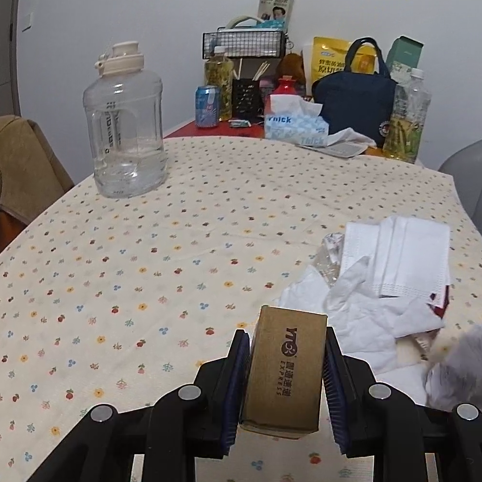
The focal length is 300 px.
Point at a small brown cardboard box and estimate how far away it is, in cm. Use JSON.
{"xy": [286, 368], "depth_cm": 9.8}
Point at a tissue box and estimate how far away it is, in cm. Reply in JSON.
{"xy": [294, 126], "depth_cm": 58.6}
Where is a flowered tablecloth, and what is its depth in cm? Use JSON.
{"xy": [137, 262], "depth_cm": 27.9}
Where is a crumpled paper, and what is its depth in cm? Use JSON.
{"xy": [467, 371], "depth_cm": 17.0}
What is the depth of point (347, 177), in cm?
49.6
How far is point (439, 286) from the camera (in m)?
0.216
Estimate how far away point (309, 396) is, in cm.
9.4
